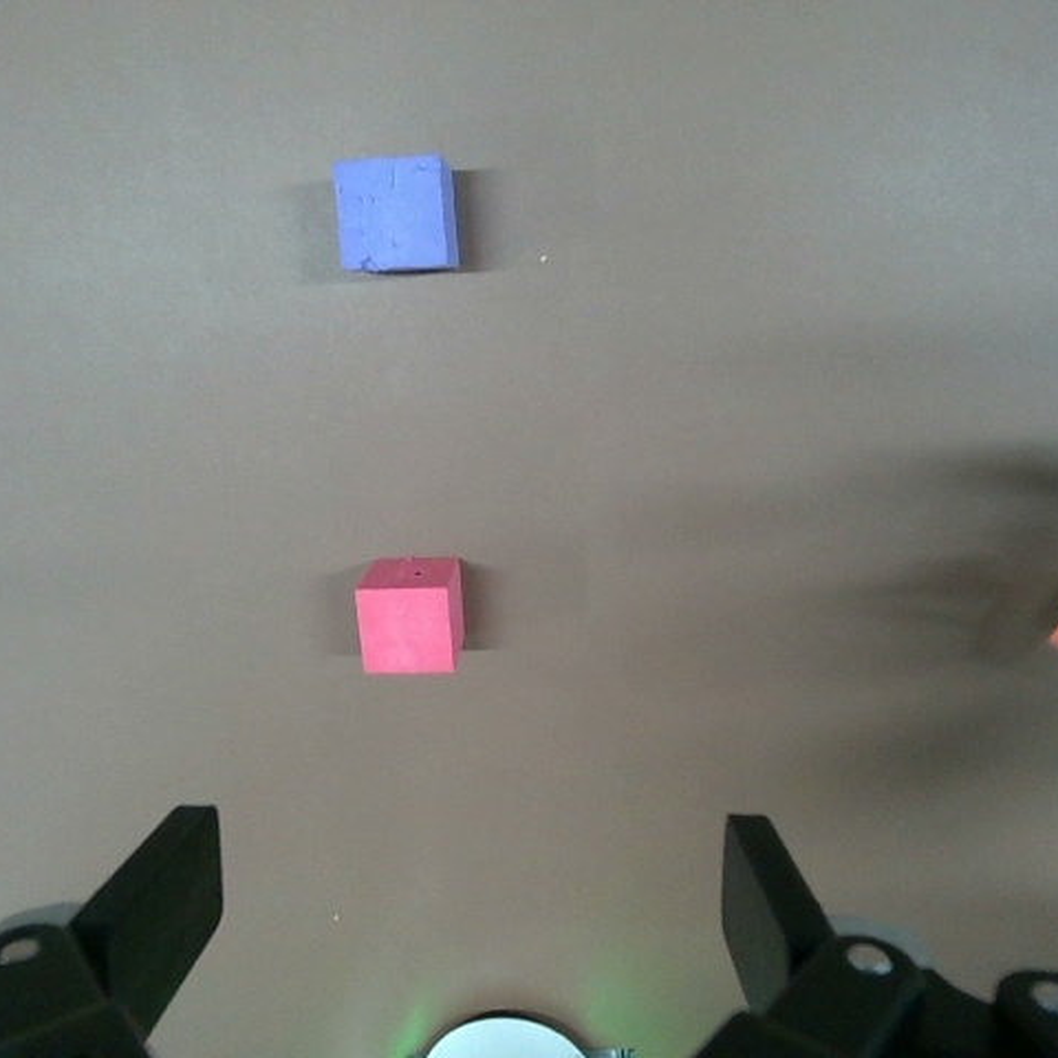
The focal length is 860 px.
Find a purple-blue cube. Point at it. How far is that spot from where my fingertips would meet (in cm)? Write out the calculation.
Where the fingertips would meet: pixel (473, 861), depth ≈ 16.4 cm
Purple-blue cube: pixel (395, 199), depth ≈ 47.4 cm
Ahead = object depth - fingertip depth = 47.4 - 16.4 = 31.0 cm
Right of the fingertips ≈ -6.3 cm
Down from the fingertips ≈ -25.1 cm
Distance = √(ahead² + right² + down²) = √(31.0² + (-6.3)² + (-25.1)²) = 40.4 cm
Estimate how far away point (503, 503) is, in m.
0.580
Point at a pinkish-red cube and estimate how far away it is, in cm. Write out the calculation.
Position in the image: (404, 596)
Edges: (408, 558), (408, 671)
Span in pixels = 671 - 558 = 113 px
Real span ≈ 7.6 cm
Distance from the camera = focal length · real span / span in pixels = 860 · 7.6 / 113 = 57.8 cm
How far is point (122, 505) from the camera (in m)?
0.591
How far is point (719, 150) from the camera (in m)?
0.511
